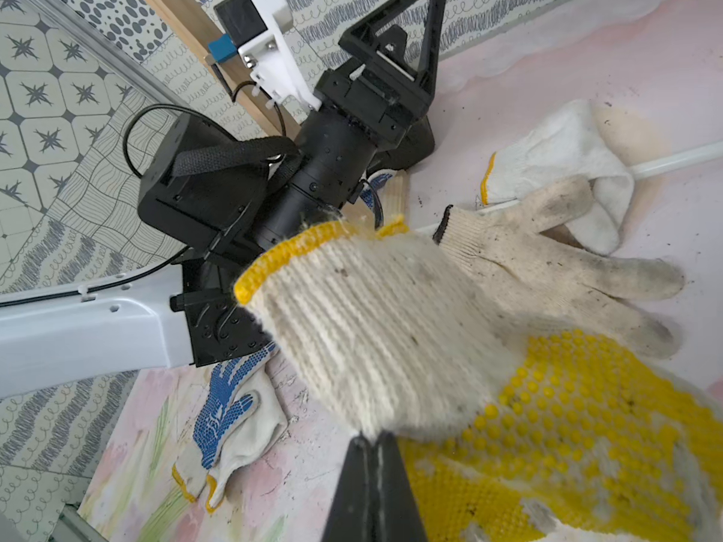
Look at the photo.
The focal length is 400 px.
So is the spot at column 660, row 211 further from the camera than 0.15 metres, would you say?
Yes.
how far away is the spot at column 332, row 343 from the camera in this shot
Around 9.6 centimetres.
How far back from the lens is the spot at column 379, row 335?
Around 9.7 centimetres.
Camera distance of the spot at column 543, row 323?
Around 11.7 centimetres.
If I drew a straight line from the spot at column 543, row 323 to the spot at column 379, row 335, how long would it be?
Around 5.2 centimetres.
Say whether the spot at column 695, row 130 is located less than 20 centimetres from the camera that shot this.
No.
